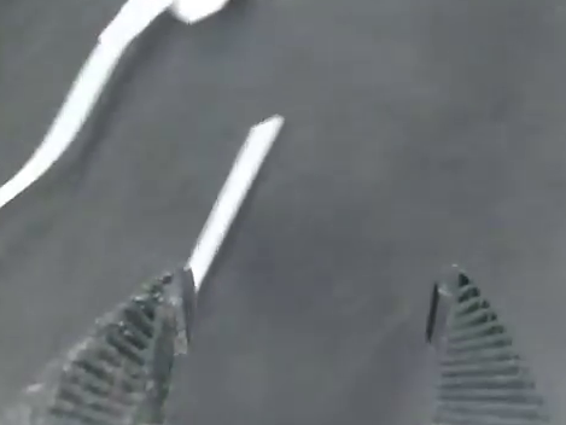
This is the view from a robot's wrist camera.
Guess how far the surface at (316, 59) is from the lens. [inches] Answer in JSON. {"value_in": 6.3}
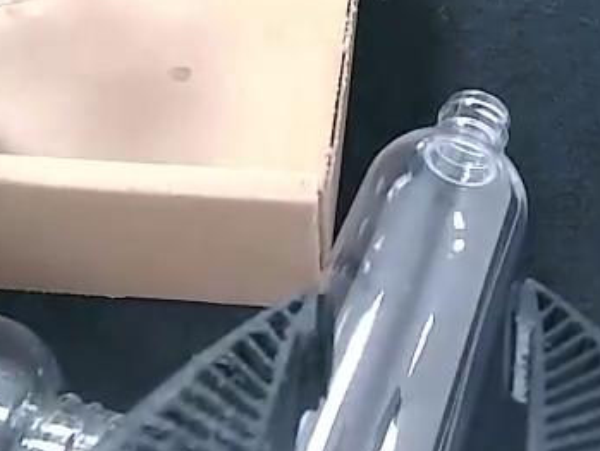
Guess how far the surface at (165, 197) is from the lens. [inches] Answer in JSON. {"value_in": 6.0}
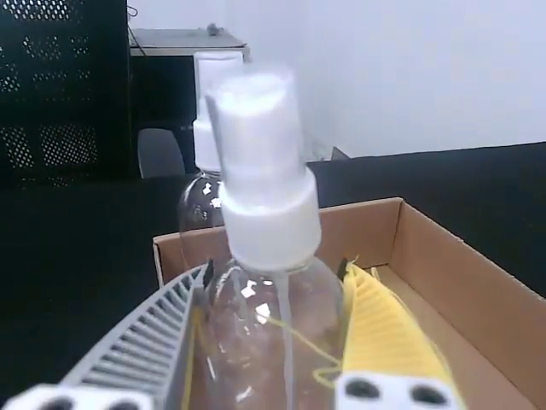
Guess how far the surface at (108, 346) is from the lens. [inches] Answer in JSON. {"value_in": 3.4}
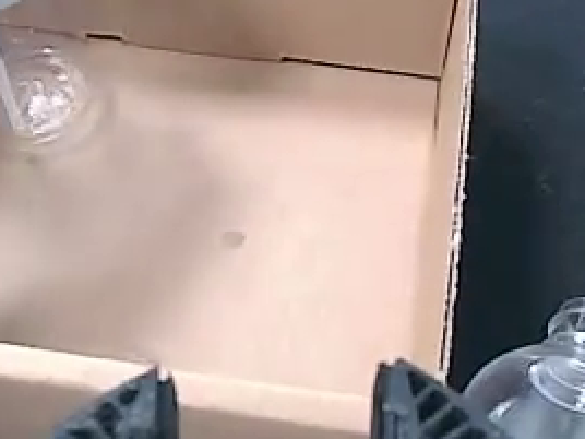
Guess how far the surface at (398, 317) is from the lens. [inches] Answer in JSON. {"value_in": 9.6}
